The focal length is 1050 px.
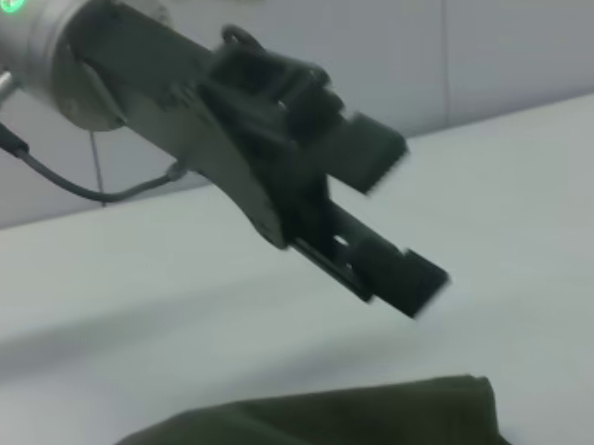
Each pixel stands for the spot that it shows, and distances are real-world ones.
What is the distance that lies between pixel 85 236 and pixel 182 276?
0.497ft

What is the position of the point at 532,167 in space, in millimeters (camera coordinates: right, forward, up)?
(215, 967, 50)

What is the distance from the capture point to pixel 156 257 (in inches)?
32.06

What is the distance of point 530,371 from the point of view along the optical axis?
569 millimetres

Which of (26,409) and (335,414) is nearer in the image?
(335,414)

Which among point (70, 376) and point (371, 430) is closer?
point (371, 430)

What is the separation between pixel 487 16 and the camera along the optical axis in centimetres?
113.8

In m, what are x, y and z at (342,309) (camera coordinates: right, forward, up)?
(0.029, 0.678, -0.056)

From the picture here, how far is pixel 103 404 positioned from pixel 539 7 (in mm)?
775

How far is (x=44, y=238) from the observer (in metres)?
0.889

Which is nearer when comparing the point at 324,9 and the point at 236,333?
the point at 236,333

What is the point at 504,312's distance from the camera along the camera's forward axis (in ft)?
2.128

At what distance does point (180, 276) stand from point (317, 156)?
0.355m

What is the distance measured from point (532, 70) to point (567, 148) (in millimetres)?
193

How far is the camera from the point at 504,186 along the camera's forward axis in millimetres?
919

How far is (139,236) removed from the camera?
0.873 metres

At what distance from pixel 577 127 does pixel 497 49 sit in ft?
0.424

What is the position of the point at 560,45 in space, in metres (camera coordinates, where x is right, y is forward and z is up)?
(0.295, 1.199, 0.198)

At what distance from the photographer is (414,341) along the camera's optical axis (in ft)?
2.034

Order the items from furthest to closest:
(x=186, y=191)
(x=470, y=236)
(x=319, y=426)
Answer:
1. (x=186, y=191)
2. (x=470, y=236)
3. (x=319, y=426)

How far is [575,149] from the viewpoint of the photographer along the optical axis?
1014 mm

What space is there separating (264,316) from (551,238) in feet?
0.772

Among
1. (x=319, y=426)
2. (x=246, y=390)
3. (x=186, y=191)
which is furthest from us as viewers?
(x=186, y=191)
